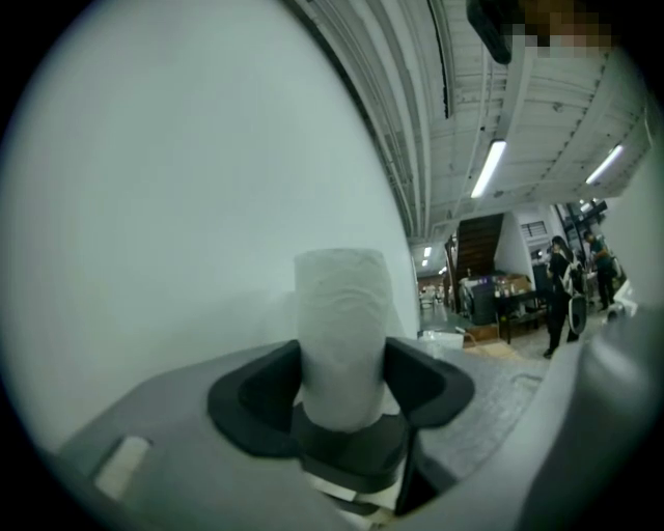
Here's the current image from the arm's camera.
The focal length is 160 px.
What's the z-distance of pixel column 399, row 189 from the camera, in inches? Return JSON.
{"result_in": 67.3}
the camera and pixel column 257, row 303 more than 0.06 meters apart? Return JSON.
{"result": true}
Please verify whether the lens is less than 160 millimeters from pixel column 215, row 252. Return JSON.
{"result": true}
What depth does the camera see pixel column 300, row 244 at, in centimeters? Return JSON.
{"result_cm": 15.8}
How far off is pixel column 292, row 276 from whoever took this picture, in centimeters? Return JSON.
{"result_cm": 14.2}
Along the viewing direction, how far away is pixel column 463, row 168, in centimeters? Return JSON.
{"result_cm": 164.2}
